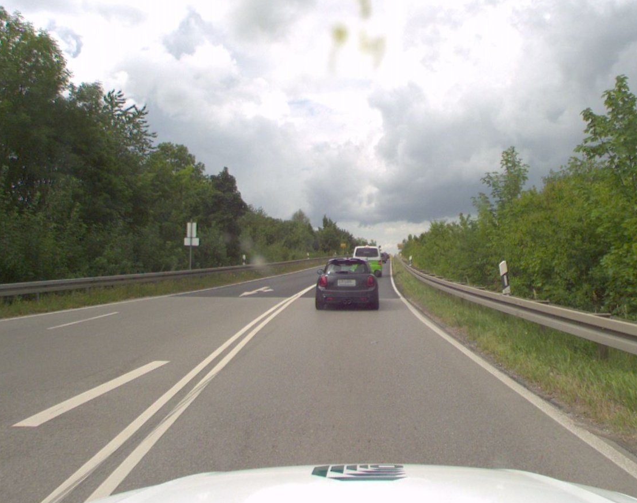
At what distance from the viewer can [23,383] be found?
712 cm

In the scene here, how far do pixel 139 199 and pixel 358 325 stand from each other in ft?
96.6

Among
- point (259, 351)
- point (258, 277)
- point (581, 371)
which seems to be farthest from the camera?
point (258, 277)

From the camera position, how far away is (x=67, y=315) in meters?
14.9

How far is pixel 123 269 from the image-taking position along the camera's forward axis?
22599mm

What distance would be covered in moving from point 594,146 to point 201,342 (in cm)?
763

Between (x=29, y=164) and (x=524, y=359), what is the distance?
23.7 metres

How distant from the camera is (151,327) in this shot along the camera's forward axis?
12218 mm

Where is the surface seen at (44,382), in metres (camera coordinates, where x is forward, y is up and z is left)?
(7.13, -1.60, 3.37)

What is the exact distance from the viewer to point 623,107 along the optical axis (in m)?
9.58

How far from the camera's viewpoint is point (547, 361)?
6833 mm

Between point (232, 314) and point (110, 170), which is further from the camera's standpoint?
point (110, 170)

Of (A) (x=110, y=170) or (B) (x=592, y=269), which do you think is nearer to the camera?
(B) (x=592, y=269)

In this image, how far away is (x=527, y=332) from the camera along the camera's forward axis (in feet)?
27.7

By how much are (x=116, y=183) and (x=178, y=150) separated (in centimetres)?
1854

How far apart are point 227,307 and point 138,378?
29.1 feet

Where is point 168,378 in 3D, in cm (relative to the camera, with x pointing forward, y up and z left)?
(708, -156, 184)

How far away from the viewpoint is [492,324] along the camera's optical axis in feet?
32.4

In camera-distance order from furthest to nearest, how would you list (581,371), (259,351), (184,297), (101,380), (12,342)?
1. (184,297)
2. (12,342)
3. (259,351)
4. (101,380)
5. (581,371)

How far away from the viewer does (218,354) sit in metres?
8.74

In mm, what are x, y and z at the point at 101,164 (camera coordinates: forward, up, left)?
(31705, 4760, 11899)

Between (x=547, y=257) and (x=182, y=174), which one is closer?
(x=547, y=257)

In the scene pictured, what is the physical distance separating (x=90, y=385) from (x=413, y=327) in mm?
6582
